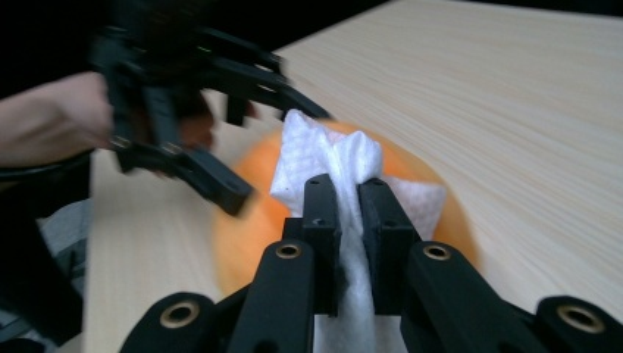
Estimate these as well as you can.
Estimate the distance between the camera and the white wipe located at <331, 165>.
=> It's about 4.6 inches away.
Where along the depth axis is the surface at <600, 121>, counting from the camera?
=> Close to 9.9 inches.
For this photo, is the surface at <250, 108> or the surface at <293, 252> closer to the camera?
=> That would be the surface at <293, 252>.
